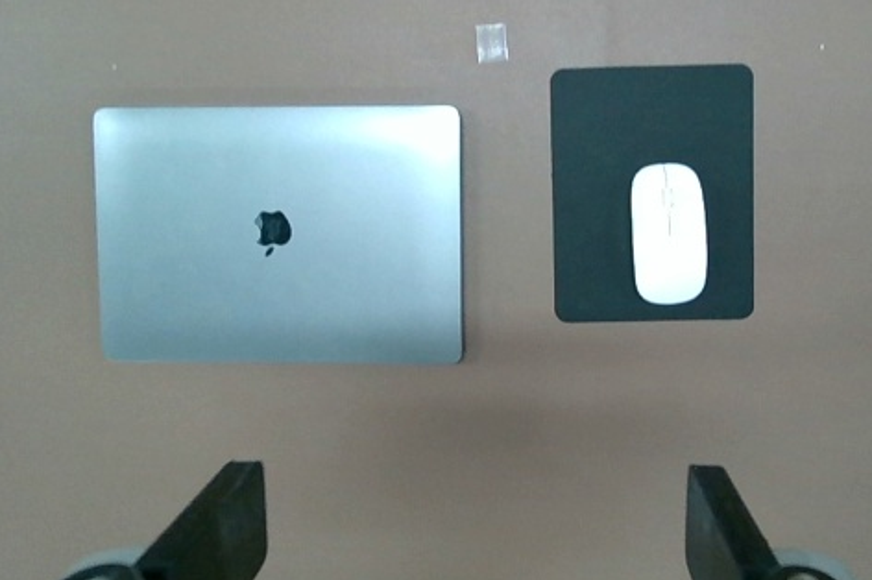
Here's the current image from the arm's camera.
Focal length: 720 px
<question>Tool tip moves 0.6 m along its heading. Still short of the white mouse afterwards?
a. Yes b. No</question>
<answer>b. No</answer>
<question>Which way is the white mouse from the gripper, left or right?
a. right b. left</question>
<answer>a. right</answer>
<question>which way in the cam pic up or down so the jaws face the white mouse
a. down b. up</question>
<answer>b. up</answer>
